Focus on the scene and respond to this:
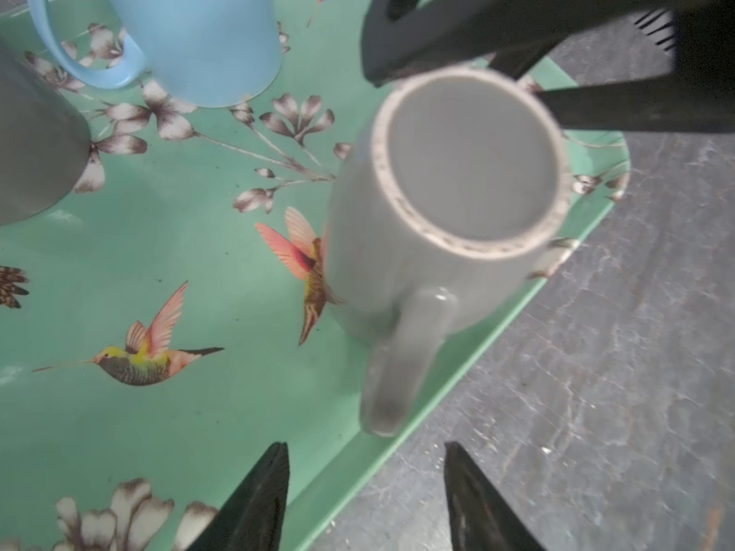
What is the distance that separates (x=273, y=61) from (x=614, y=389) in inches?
10.79

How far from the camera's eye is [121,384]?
0.146m

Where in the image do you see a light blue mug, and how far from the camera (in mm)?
(210,47), 163 mm

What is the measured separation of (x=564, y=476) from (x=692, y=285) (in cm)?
14.8

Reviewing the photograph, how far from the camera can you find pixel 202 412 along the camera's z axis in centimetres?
14.7

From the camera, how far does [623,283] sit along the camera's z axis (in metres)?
0.196

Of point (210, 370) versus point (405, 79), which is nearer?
point (405, 79)

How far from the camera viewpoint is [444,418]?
0.163m

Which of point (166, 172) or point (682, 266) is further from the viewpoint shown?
point (682, 266)

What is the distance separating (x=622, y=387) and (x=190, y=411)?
23.5 centimetres

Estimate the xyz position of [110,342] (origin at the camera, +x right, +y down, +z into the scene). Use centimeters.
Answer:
(-12.6, 3.1, 15.0)

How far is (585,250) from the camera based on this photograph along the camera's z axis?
0.654 ft

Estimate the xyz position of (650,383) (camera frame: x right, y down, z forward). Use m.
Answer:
(0.167, 0.059, 0.180)

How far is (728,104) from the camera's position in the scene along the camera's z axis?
75mm

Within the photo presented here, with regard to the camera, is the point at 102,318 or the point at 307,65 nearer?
the point at 102,318

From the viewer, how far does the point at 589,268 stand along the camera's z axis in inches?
7.72

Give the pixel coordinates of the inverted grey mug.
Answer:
(449, 191)

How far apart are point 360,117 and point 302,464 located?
0.625 feet

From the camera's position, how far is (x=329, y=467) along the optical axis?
0.480 ft
